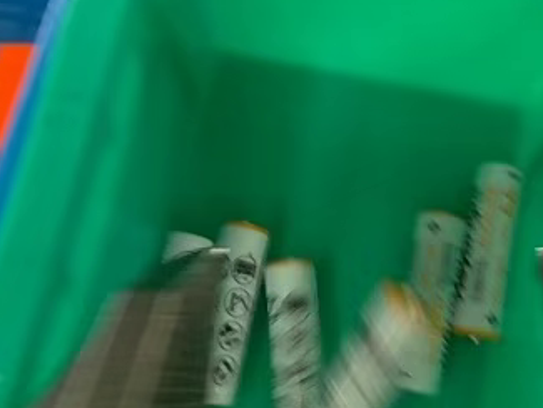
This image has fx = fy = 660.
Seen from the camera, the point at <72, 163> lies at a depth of 12.3 centimeters.
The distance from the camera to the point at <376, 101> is 20.4 centimeters.
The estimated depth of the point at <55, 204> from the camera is 12.0 centimeters.
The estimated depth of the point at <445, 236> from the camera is 18.8 centimeters.
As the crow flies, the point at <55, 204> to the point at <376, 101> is 11.5 centimeters.
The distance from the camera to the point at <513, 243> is 18.8 centimeters.
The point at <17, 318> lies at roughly 11.4 centimeters from the camera.
